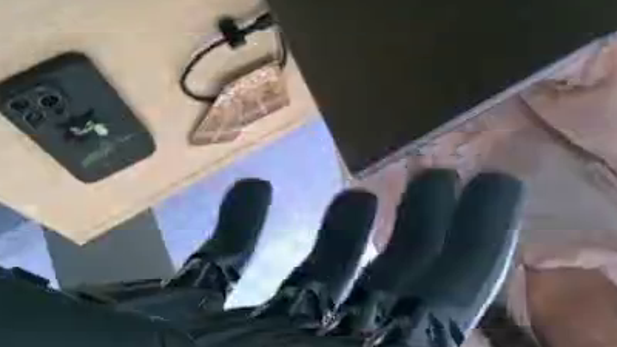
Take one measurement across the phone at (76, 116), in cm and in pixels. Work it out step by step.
Physical size ≈ 7.8 cm
Edge pixels: (40, 147), (112, 87)
Apparent size = √((112 − 40)² + (147 − 87)²) = 94 px
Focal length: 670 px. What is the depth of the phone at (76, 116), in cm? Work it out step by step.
Depth = focal length × physical size / apparent size = 670 × 7.8 / 94 = 55.6 cm
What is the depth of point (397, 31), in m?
0.366
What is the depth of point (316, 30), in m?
0.394
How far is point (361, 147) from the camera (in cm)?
31.9
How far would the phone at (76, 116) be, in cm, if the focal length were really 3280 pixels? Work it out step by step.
Depth = focal length × physical size / apparent size = 3280 × 7.8 / 94 = 272.2 cm
